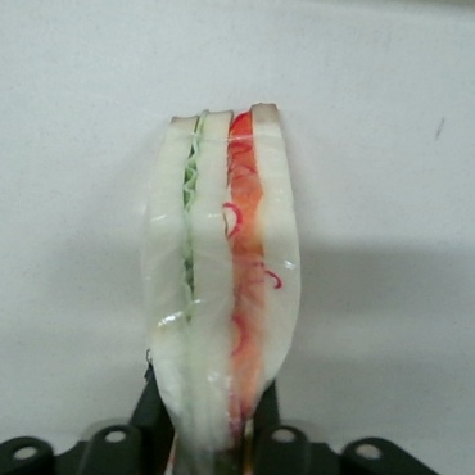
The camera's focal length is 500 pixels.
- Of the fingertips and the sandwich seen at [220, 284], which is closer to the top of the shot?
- the sandwich seen at [220, 284]
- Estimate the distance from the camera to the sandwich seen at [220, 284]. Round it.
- 15 centimeters
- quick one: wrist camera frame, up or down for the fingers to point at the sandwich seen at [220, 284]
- up
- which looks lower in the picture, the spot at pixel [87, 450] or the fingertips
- the spot at pixel [87, 450]
